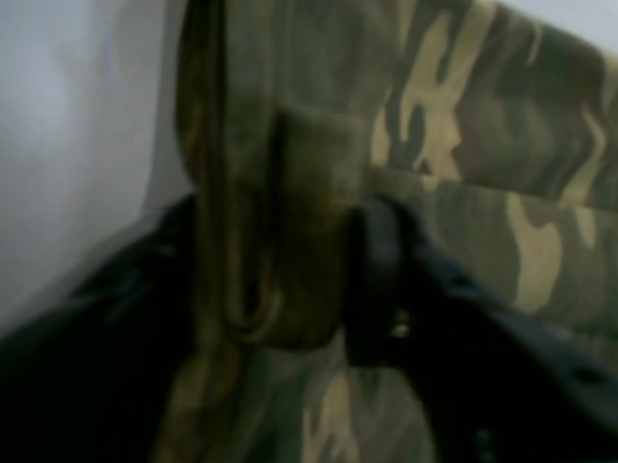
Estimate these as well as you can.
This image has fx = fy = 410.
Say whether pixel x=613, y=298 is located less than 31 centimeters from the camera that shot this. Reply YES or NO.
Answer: YES
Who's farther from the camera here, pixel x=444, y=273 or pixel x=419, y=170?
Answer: pixel x=419, y=170
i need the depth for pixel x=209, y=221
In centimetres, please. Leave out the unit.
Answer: 9.6
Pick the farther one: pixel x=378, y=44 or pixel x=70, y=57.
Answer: pixel x=378, y=44
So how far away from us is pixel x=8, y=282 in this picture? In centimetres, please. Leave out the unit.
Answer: 9.4
